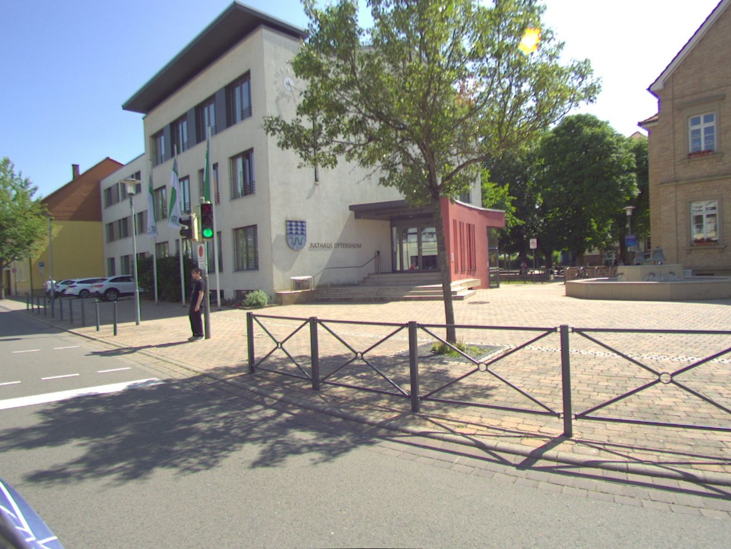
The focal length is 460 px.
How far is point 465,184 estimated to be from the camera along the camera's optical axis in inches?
292

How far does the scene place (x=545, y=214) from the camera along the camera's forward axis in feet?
152

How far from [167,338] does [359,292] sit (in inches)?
372

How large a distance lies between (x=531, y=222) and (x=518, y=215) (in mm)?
1895

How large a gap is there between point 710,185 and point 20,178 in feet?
167

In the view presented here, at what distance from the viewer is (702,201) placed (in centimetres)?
2172

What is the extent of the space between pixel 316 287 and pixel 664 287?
13.3 m

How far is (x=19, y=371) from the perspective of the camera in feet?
25.0

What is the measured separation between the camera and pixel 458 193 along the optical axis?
7991 millimetres

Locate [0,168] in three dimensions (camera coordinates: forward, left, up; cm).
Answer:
(3837, 3039, 857)

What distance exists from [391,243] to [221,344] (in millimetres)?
14946

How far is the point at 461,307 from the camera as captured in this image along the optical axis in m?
15.5

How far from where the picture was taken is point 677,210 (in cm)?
2234

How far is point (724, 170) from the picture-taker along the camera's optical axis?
2095 cm

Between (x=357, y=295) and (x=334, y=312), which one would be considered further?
(x=357, y=295)

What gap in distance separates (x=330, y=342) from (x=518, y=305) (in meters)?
7.98

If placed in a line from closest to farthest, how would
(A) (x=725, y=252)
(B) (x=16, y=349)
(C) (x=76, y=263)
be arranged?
(B) (x=16, y=349) → (A) (x=725, y=252) → (C) (x=76, y=263)

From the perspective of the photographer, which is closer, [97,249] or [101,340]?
[101,340]

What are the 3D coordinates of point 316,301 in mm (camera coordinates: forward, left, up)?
(19716, 2110, -1111)

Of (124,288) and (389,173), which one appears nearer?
(389,173)

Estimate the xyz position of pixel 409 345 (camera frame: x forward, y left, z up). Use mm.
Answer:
(8804, -845, -1325)

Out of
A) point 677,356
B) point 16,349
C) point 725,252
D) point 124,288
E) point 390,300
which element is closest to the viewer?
point 677,356

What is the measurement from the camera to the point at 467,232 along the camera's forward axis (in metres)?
24.0
